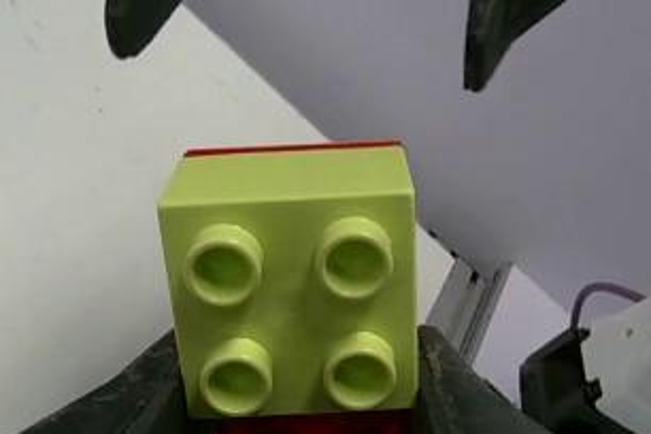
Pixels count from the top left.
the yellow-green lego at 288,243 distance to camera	4 inches
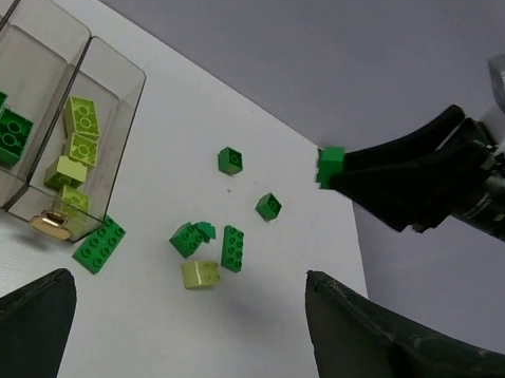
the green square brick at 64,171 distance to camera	17 inches
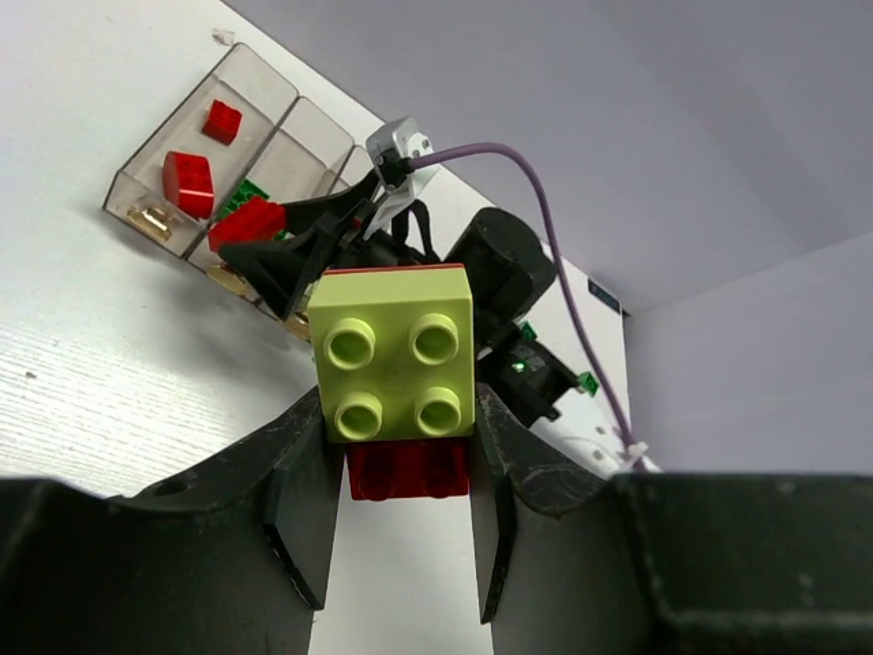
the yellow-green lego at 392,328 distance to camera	4 inches
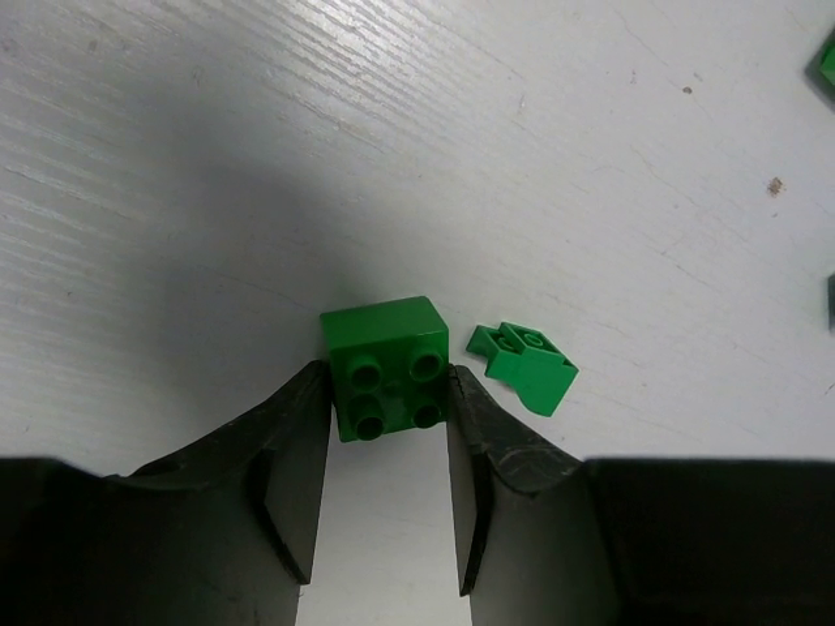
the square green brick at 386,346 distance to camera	5 inches
